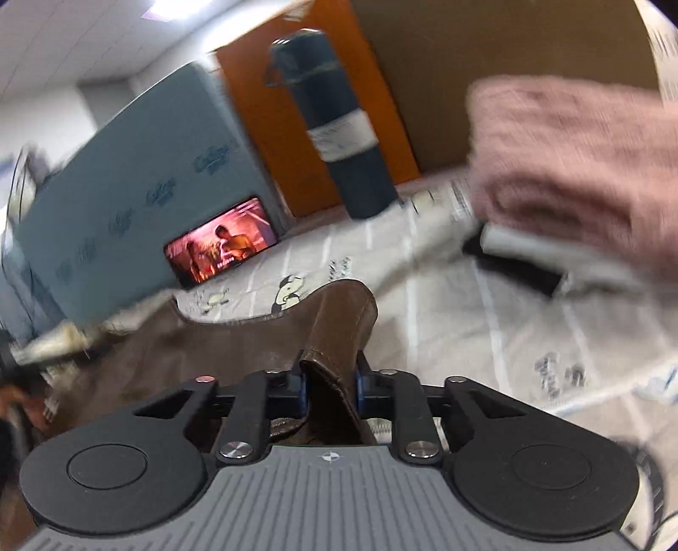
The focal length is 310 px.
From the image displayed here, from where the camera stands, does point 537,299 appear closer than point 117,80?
Yes

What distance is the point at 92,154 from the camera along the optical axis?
1.115 ft

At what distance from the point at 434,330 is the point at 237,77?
0.38 m

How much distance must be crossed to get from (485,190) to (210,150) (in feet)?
1.13

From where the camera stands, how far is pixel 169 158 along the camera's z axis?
36.7 cm

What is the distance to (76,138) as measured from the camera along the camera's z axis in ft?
7.23

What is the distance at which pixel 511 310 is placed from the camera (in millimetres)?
153

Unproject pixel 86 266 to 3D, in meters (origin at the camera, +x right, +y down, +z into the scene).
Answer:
(-0.417, -0.026, 0.427)

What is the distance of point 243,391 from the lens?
80mm

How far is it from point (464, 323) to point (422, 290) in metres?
0.04

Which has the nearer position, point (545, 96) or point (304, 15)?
point (545, 96)

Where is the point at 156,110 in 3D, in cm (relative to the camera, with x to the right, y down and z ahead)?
(-22.9, -22.7, 32.9)

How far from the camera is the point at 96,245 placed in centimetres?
41.2

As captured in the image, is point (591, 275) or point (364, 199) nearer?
point (591, 275)

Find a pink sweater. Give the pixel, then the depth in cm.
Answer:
(571, 156), 11.9 cm

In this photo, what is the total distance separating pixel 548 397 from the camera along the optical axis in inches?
4.12

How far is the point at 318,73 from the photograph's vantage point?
0.892 feet

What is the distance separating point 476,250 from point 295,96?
9.72 inches
